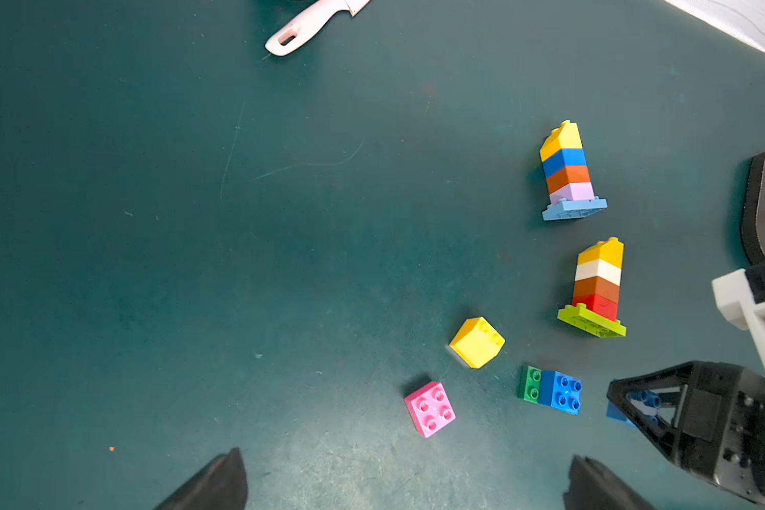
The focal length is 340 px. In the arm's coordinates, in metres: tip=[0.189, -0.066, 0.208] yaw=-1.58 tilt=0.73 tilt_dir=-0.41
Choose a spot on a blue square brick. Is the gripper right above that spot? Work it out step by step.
Blue square brick: at (560, 394)
Where the gripper would land: (329, 399)
Offset right in the picture ≈ 0.210 m
Offset up in the picture ≈ -0.002 m
Picture right, in the arm's axes = (cos(yaw), sin(yaw)) = (cos(-1.58), sin(-1.58)) = (-0.009, -1.000)
Picture up, in the arm's axes = (-sin(yaw), cos(yaw)) = (1.000, -0.009)
Move = offset right × picture right + offset up × picture up = 0.210 × (-0.009, -1.000) + (-0.002) × (1.000, -0.009) = (-0.004, -0.210) m
New position = tip + move = (0.189, -0.066) + (-0.004, -0.210) = (0.185, -0.276) m
Length of the move = √((-0.004)² + (-0.210)²) = 0.210 m
Lined up (within 0.02 m)? 0.210 ≥ 0.02, so no
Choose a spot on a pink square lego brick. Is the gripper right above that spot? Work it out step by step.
Pink square lego brick: at (427, 403)
Where the gripper would land: (329, 399)
Offset right in the picture ≈ 0.077 m
Offset up in the picture ≈ -0.004 m
Picture right, in the arm's axes = (cos(yaw), sin(yaw)) = (cos(-1.58), sin(-1.58)) = (-0.009, -1.000)
Picture up, in the arm's axes = (-sin(yaw), cos(yaw)) = (1.000, -0.009)
Move = offset right × picture right + offset up × picture up = 0.077 × (-0.009, -1.000) + (-0.004) × (1.000, -0.009) = (-0.005, -0.077) m
New position = tip + move = (0.189, -0.066) + (-0.005, -0.077) = (0.184, -0.143) m
Length of the move = √((-0.005)² + (-0.077)²) = 0.077 m
Lined up (within 0.02 m)? 0.077 ≥ 0.02, so no
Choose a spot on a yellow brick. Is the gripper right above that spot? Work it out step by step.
Yellow brick: at (478, 343)
Where the gripper would land: (329, 399)
Offset right in the picture ≈ 0.126 m
Offset up in the picture ≈ 0.042 m
Picture right, in the arm's axes = (cos(yaw), sin(yaw)) = (cos(-1.58), sin(-1.58)) = (-0.009, -1.000)
Picture up, in the arm's axes = (-sin(yaw), cos(yaw)) = (1.000, -0.009)
Move = offset right × picture right + offset up × picture up = 0.126 × (-0.009, -1.000) + 0.042 × (1.000, -0.009) = (0.041, -0.126) m
New position = tip + move = (0.189, -0.066) + (0.041, -0.126) = (0.230, -0.192) m
Length of the move = √(0.041² + (-0.126)²) = 0.133 m
Lined up (within 0.02 m)? 0.133 ≥ 0.02, so no
